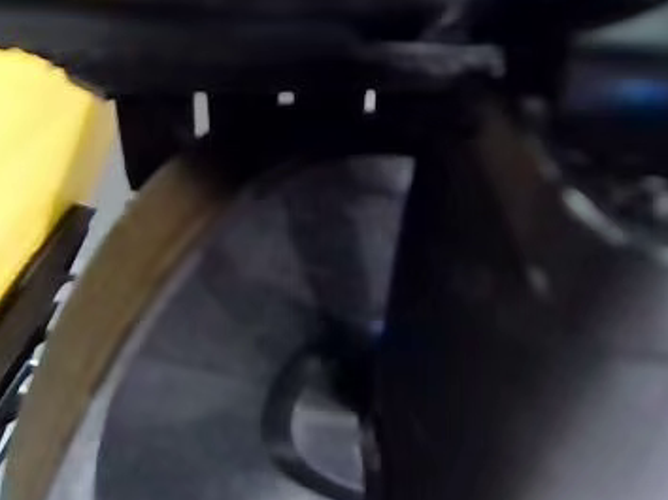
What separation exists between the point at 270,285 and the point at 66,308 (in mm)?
35

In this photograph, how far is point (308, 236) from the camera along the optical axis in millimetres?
84

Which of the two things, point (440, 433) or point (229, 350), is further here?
point (229, 350)

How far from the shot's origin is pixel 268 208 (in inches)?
3.16

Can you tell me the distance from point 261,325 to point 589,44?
59 millimetres

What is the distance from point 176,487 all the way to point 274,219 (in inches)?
1.89

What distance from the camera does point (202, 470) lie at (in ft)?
0.311

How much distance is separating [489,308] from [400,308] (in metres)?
0.018

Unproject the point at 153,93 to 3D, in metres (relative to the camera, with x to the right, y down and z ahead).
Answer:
(-0.028, -0.024, 0.083)

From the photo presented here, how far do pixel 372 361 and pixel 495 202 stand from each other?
0.157ft

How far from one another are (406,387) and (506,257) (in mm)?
25

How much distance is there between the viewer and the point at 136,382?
8.5 centimetres

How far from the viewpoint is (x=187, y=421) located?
9.1 centimetres

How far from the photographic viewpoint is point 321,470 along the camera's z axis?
99 millimetres

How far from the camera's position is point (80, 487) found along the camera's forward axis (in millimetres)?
84

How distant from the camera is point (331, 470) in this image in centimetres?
9.9

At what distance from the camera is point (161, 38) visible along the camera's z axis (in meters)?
0.053

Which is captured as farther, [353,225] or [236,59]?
[353,225]

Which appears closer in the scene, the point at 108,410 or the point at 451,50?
the point at 451,50

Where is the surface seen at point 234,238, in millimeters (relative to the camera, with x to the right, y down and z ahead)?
(-14, -2, 80)

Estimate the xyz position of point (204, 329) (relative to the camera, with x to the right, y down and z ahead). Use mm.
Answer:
(-20, 12, 86)
